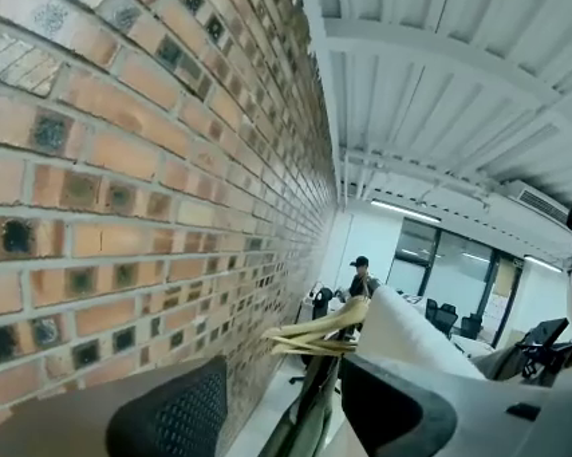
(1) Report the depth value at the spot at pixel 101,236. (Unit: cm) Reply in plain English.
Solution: Looks like 22.6 centimetres.
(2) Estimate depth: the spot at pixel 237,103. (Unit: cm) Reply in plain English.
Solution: I'd estimate 45.4 centimetres.
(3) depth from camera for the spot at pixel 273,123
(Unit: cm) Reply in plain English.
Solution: It's 65.7 centimetres away.
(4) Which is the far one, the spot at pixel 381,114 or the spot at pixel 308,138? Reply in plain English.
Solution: Probably the spot at pixel 381,114.
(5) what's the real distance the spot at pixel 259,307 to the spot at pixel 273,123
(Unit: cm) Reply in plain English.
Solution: Estimated: 79.8 centimetres.
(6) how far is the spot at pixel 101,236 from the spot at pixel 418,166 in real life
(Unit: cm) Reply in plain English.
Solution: 287.8 centimetres
